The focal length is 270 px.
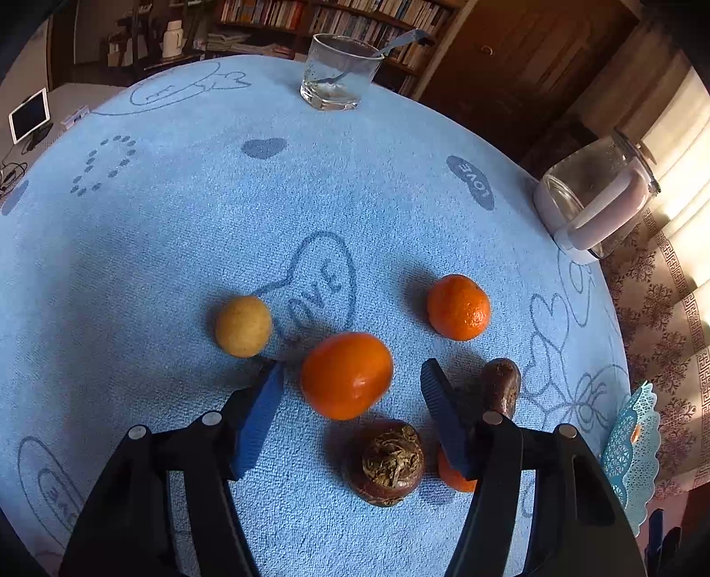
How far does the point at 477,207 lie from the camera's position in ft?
0.782

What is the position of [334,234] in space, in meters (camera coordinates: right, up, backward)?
(-0.013, 0.032, -0.162)

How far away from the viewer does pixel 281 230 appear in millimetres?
151

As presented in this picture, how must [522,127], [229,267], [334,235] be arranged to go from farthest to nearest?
1. [522,127]
2. [334,235]
3. [229,267]

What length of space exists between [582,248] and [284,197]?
0.321 meters

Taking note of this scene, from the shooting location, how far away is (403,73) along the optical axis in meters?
1.258

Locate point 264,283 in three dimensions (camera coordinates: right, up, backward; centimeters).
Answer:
(-4.6, 0.3, -13.5)

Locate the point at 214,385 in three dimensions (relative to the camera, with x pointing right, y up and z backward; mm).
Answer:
(-63, -43, -105)

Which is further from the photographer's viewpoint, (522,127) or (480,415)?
(522,127)

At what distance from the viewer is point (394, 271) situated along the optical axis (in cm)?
16.6

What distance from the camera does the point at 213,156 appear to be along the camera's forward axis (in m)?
0.156

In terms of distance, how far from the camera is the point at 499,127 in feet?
4.653

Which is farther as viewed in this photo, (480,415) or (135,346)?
(135,346)

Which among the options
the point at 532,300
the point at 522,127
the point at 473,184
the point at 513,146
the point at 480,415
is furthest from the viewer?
the point at 513,146

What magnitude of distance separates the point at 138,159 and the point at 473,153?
361 mm

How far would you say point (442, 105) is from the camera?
1459 mm

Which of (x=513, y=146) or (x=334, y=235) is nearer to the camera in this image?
(x=334, y=235)

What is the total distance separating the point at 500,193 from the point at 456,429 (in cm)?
29.0

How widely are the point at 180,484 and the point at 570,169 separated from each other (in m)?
0.494

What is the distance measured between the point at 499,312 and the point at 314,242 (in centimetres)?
14.1

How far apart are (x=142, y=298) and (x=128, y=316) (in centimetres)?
1.2

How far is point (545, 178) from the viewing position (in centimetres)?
30.2

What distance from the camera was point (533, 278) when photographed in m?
0.220
